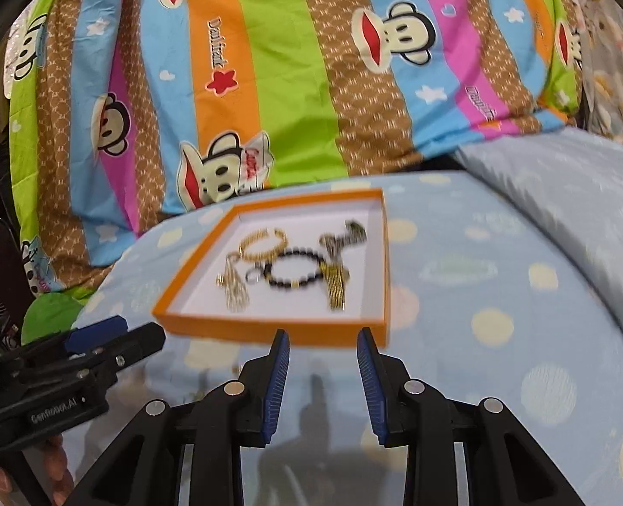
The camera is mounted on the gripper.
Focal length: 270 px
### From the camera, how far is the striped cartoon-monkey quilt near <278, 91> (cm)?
That's 46.8 centimeters.

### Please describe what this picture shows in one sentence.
A black gripper is positioned before an orange-rimmed white tray of jewellery on pale blue spotted bedding, with a colourful striped cartoon-monkey fabric behind it.

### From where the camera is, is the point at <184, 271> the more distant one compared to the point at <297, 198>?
no

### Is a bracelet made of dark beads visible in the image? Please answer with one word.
Yes

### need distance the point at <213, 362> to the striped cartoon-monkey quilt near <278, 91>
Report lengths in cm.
About 49.8 centimeters apart.

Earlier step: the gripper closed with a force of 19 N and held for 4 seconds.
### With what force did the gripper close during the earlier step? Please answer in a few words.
19 N

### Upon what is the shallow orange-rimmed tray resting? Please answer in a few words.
On pale blue spotted bedding

